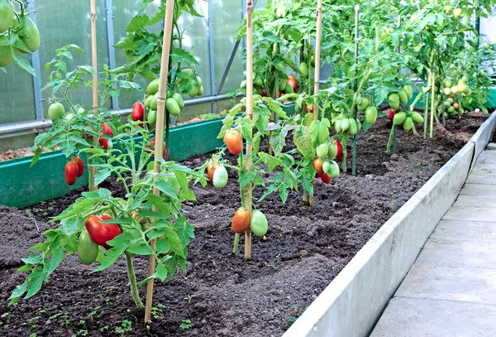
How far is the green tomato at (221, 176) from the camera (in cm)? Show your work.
Endpoints: (222, 164), (218, 188)
Real size ≈ 9.8 cm
Size in the image = √((222 - 218)² + (188 - 164)²) = 24 px
Focal length ≈ 590 px
Depth = focal length × real size / size in the image = 590 × 9.8 / 24 = 240.9 cm
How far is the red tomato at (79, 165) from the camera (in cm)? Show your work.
Endpoints: (75, 156), (81, 176)
Real size ≈ 11.4 cm
Size in the image = √((81 - 75)² + (176 - 156)²) = 21 px
Depth = focal length × real size / size in the image = 590 × 11.4 / 21 = 320.3 cm
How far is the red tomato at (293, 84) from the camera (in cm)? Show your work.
Endpoints: (288, 76), (296, 89)
Real size ≈ 13.8 cm
Size in the image = √((296 - 288)² + (89 - 76)²) = 15 px
Depth = focal length × real size / size in the image = 590 × 13.8 / 15 = 542.8 cm
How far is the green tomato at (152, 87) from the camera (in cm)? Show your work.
Endpoints: (153, 79), (153, 94)
Real size ≈ 7.6 cm
Size in the image = 94 - 79 = 15 px
Depth = focal length × real size / size in the image = 590 × 7.6 / 15 = 298.9 cm
